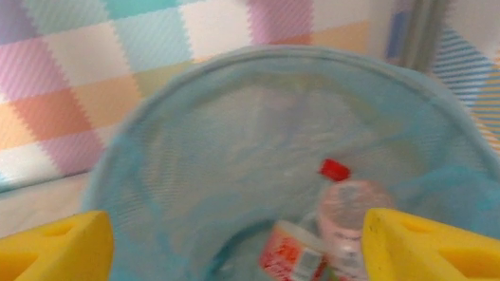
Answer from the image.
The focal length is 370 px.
Looking at the gripper, you'd find the red-labelled bottle @ column 292, row 253 off to the right in this shot.
To avoid the translucent blue liner @ column 214, row 144, the gripper should sidestep right.
In the photo, the pink bottle @ column 348, row 214 appears, relative to the translucent blue liner @ column 214, row 144, more to the right.
In this shot, the vertical image direction of the translucent blue liner @ column 214, row 144 with respect to the pink bottle @ column 348, row 214 is up.
Vertical direction of the translucent blue liner @ column 214, row 144 from the red-labelled bottle @ column 292, row 253 in the frame: up
